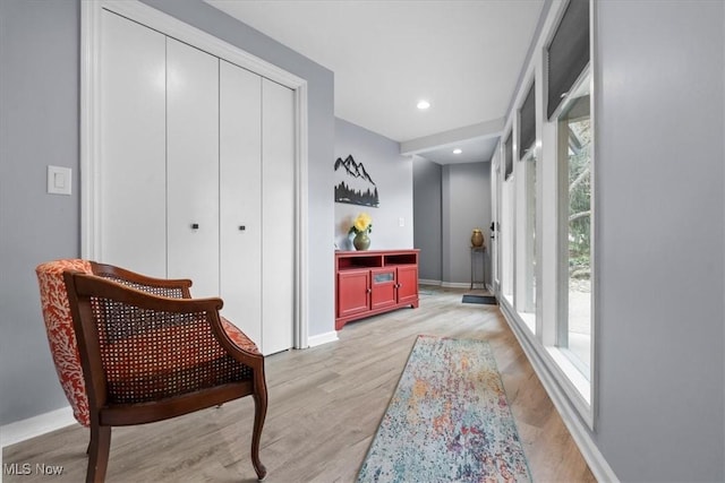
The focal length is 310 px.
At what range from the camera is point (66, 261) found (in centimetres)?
107

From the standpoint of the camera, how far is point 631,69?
35.3 inches

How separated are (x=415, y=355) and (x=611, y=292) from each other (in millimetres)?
1463

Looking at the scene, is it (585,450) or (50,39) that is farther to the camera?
(50,39)

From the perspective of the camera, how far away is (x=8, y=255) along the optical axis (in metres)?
1.32

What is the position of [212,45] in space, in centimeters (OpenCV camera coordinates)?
(-94, -123, 196)

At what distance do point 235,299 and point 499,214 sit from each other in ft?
12.2

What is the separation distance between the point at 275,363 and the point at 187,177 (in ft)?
4.45

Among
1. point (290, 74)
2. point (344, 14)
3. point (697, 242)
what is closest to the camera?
point (697, 242)

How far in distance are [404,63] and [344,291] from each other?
83.2 inches

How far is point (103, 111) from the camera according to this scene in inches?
61.9

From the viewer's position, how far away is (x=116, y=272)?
1420 millimetres

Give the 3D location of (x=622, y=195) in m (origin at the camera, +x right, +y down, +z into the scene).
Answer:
(0.79, -0.14, 0.95)

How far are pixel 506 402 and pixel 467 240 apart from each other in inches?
179

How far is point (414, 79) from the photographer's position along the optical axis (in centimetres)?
290

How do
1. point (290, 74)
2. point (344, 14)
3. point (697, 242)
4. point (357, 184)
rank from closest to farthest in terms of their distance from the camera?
point (697, 242) → point (344, 14) → point (290, 74) → point (357, 184)

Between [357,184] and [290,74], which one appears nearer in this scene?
[290,74]

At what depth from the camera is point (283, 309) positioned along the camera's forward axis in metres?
2.42

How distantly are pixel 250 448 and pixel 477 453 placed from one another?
88cm

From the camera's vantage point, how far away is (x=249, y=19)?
6.86ft

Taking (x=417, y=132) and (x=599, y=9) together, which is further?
(x=417, y=132)

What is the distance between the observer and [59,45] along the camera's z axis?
1435 mm

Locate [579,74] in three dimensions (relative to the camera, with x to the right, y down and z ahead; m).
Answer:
(1.00, -0.77, 1.45)
